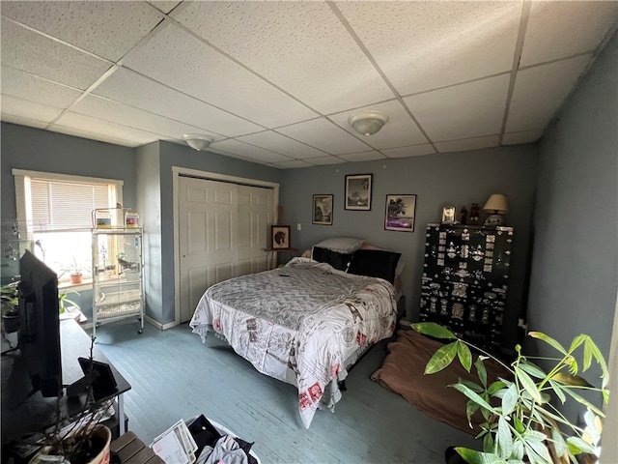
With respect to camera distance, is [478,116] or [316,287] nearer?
[478,116]

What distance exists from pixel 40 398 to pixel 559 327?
256cm

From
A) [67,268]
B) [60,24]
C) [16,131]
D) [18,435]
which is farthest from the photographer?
[67,268]

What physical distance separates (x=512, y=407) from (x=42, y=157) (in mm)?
4075

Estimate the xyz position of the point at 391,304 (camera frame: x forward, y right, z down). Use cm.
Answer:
(278, 93, 81)

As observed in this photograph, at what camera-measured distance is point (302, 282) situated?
116 inches

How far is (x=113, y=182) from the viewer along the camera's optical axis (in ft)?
10.2

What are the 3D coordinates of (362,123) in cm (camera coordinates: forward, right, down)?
(202, 44, -89)

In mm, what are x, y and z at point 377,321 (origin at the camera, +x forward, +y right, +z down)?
(2457, 676, 887)

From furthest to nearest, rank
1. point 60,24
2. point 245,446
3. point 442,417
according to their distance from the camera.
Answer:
point 442,417 > point 245,446 > point 60,24

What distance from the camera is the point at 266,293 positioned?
8.38ft

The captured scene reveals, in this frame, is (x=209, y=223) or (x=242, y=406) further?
(x=209, y=223)

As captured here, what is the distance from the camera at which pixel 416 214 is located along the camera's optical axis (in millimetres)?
3324

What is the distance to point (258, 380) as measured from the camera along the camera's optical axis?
2.23 m

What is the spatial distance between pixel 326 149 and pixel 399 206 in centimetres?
129

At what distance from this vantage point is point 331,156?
3471 mm

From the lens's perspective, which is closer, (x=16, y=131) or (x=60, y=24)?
(x=60, y=24)

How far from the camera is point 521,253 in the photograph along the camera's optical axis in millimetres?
2709

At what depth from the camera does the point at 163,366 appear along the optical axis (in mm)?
2369

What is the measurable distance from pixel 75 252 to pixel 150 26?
9.85ft

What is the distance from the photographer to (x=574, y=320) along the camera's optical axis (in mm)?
1215

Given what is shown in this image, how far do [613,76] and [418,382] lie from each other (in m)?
2.22

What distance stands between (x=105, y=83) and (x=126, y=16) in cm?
77
